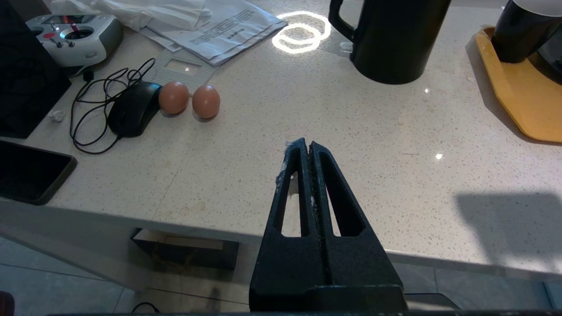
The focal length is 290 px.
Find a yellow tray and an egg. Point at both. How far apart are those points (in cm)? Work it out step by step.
Yellow tray: at (527, 92), depth ≈ 49.1 cm
Egg: at (205, 101), depth ≈ 44.7 cm
Gap in the image plane ≈ 54.9 cm
Depth gap = 49.1 − 44.7 = 4.4 cm
Total distance = √(gap in the image plane² + depth gap²) = √(54.9² + 4.4²) = 55.1 cm
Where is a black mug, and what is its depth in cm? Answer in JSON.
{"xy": [529, 22], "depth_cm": 46.9}
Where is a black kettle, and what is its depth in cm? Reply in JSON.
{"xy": [393, 36], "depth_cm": 45.1}
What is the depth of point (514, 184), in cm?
39.2
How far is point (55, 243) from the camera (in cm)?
76.0
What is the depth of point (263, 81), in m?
0.52
